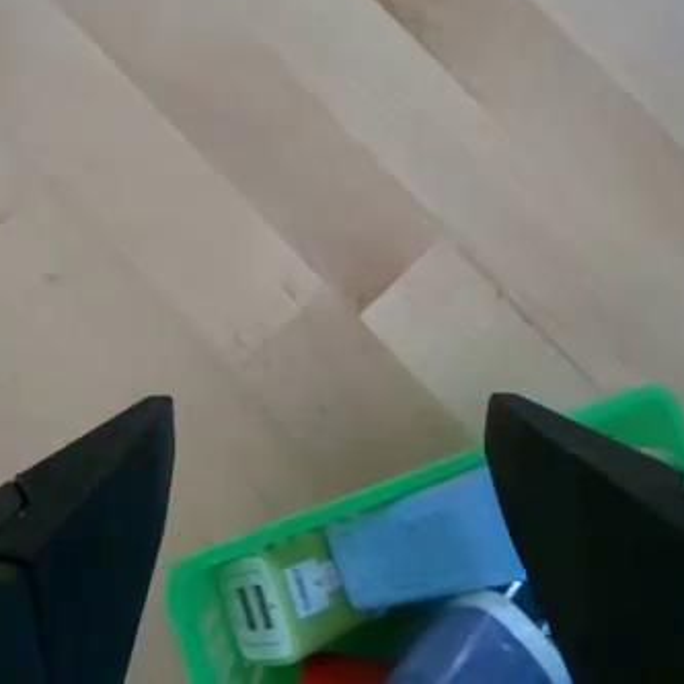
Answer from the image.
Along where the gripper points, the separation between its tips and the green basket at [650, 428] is seventy-two millimetres.
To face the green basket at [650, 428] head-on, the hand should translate ninety-seven millimetres to the right and forty-three millimetres down.
